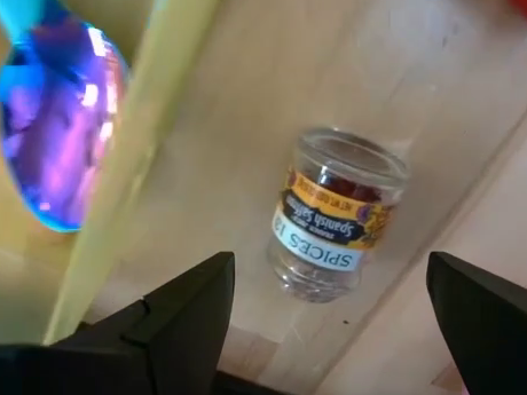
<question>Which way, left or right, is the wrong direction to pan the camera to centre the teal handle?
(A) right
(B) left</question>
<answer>A</answer>
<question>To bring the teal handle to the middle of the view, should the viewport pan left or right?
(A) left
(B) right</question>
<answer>A</answer>
